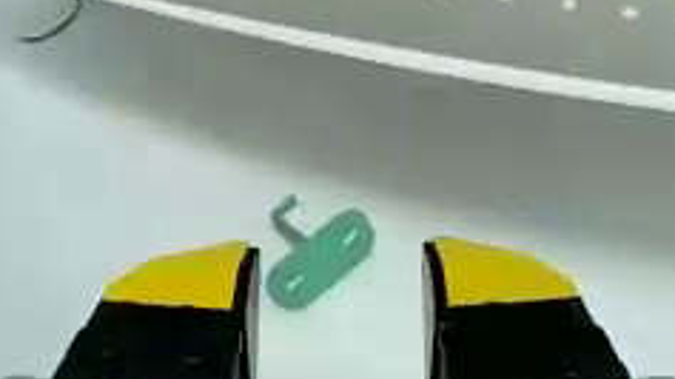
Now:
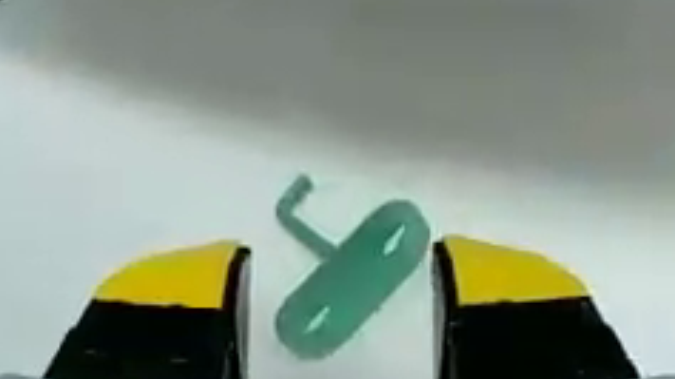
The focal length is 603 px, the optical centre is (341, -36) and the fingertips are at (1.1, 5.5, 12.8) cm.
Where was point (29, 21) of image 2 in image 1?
[75, 59]
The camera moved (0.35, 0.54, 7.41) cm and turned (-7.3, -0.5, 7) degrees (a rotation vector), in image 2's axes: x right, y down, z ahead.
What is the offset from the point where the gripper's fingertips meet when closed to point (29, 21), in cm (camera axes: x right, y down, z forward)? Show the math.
In image 1: (75, 59)
Lens distortion: too large to triangulate
Depth ~ 27.1 cm
Right of the camera ~ -15.5 cm
Down from the camera ~ 2.9 cm
Offset = (right, down, depth) - fingertips = (-15.5, 2.9, 27.1) - (1.1, 5.5, 12.8) = (-16.6, -2.6, 14.3) cm
Would closing now pinch that exact spot? no
